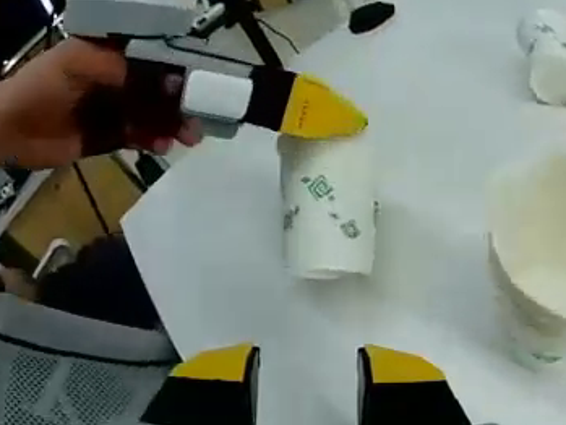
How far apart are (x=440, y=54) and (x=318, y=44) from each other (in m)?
0.271

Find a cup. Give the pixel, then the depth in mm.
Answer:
[325,205], 186 mm

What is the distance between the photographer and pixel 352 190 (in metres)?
0.187

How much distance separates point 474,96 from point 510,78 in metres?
0.051

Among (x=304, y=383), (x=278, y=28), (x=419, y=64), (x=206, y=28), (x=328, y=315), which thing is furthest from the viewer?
(x=278, y=28)

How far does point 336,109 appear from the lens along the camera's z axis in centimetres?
17.7

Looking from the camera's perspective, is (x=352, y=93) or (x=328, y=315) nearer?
(x=328, y=315)

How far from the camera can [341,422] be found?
0.173 metres

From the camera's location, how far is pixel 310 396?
0.193 m

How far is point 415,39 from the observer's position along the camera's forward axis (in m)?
0.422

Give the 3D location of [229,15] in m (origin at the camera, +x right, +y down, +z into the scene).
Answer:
(-0.114, -0.391, 0.595)

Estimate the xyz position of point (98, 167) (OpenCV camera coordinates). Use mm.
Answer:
(-967, -210, 1579)

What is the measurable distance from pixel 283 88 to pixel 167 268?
25.4 cm

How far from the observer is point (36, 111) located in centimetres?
15.4

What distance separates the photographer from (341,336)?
212mm

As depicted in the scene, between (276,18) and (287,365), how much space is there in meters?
4.481

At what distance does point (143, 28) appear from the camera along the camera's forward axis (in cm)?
15.1

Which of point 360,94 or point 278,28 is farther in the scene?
point 278,28
